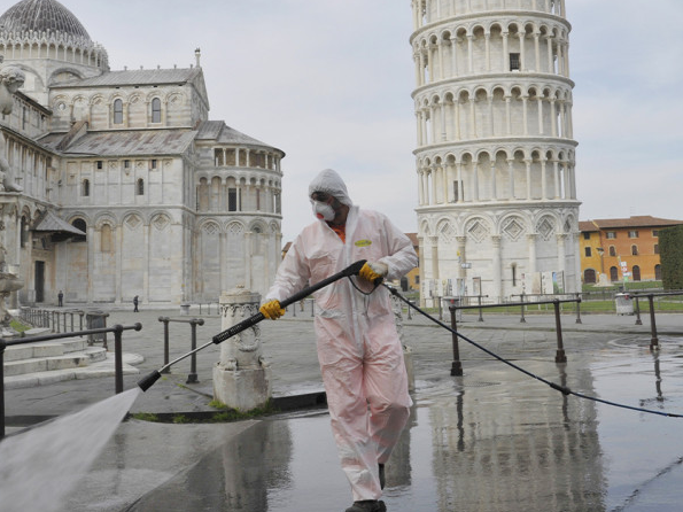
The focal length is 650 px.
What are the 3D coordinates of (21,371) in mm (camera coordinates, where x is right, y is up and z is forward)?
(-4898, -1764, 9980)

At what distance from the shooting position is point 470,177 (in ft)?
157

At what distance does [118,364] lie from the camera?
707 cm

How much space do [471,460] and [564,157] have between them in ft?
152

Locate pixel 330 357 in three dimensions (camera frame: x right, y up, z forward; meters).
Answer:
(-0.07, -0.64, 4.05)

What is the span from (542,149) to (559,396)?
138 feet

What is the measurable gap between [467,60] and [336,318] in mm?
46275

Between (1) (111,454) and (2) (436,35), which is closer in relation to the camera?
(1) (111,454)

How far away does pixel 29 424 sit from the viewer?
6.78 m

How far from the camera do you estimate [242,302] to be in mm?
7176

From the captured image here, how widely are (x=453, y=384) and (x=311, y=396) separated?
2138mm

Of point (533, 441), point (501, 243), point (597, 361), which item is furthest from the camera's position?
point (501, 243)

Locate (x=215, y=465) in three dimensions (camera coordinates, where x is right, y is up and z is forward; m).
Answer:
(-0.95, -1.58, 4.89)

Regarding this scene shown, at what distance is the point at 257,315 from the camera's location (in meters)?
4.42

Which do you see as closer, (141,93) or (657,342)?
(657,342)

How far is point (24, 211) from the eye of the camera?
48.9m

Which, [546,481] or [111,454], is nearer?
[546,481]

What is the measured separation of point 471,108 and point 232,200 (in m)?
27.2

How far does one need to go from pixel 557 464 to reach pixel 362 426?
155 cm

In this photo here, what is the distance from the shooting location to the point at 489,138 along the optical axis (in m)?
46.5

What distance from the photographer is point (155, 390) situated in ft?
28.1

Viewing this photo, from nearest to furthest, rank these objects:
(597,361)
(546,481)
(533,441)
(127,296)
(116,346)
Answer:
(546,481) → (533,441) → (116,346) → (597,361) → (127,296)

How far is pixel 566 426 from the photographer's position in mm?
5685
